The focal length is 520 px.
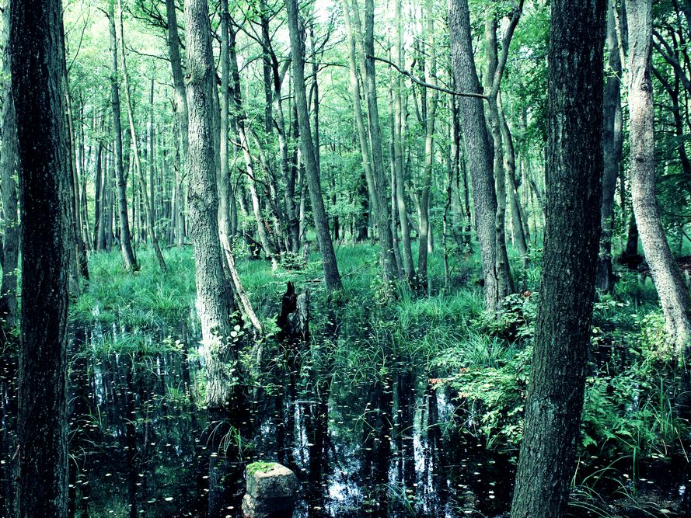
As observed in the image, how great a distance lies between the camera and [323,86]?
33.2 m

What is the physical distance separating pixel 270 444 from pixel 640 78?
6.62 metres

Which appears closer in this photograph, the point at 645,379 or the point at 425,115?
the point at 645,379

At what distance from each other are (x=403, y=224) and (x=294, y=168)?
8.37 metres

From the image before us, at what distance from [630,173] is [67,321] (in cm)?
737

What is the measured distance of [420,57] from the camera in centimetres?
1340

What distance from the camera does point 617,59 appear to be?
1057 cm

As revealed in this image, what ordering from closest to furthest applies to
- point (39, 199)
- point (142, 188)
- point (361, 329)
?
1. point (39, 199)
2. point (361, 329)
3. point (142, 188)

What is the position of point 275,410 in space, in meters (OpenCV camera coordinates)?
(-0.88, 1.90, 6.46)

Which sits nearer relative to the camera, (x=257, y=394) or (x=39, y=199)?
(x=39, y=199)

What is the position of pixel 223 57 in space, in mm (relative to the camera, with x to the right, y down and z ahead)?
(-2000, -3308, 8449)

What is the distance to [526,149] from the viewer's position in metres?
15.4

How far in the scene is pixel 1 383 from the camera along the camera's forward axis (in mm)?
7467

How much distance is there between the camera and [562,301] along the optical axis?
9.23 feet

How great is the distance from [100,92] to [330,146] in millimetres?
13213

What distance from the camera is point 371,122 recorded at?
12135mm

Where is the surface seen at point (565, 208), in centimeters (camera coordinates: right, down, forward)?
(117, -27, 278)

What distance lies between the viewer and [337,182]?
97.9 ft

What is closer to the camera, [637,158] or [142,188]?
[637,158]

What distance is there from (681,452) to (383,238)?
8034 millimetres

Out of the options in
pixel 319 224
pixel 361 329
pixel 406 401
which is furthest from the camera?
pixel 319 224

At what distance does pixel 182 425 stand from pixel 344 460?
6.89 feet

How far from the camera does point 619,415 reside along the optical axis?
5.43 meters
